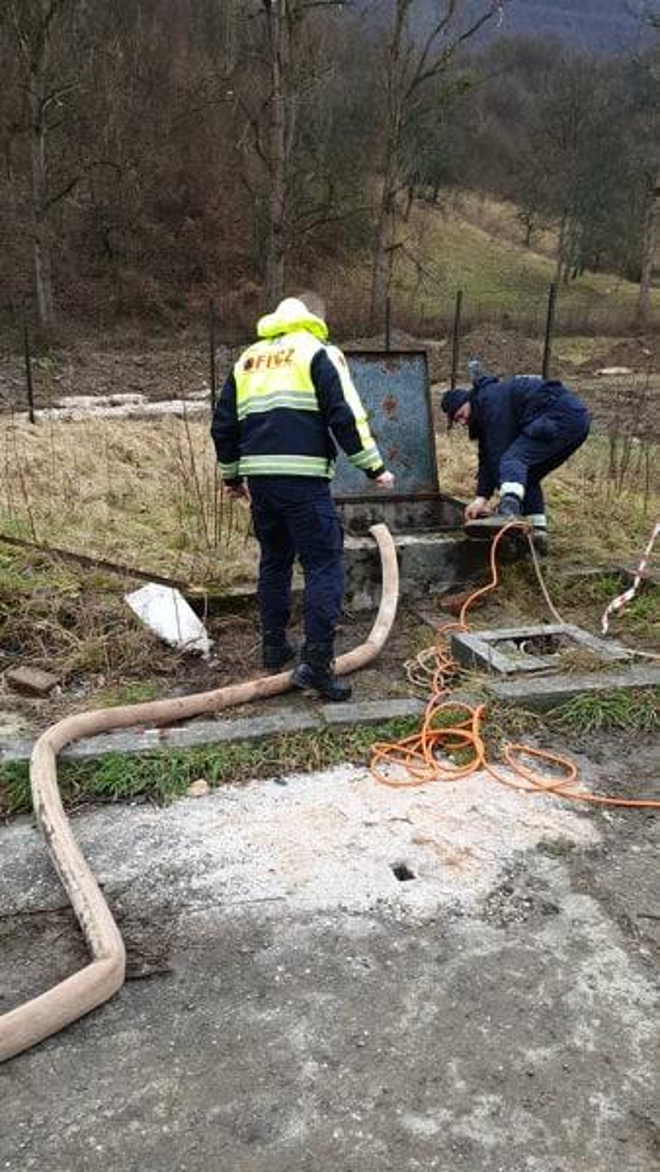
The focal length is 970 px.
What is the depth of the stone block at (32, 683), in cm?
445.3
